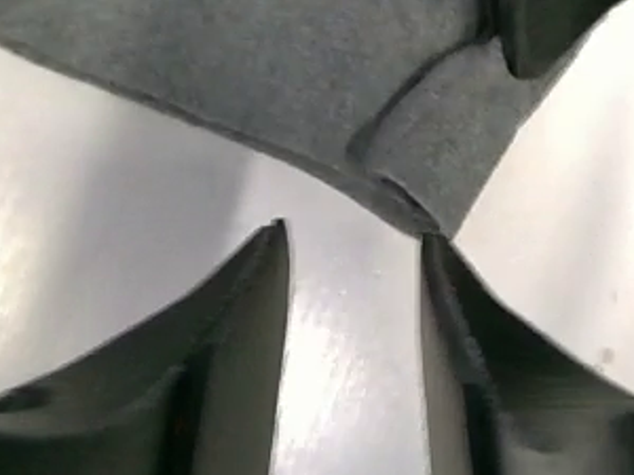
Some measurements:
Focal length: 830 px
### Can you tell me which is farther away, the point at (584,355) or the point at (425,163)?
point at (584,355)

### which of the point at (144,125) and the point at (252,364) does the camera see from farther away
point at (144,125)

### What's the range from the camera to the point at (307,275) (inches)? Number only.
9.2

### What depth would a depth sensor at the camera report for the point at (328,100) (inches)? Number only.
9.1

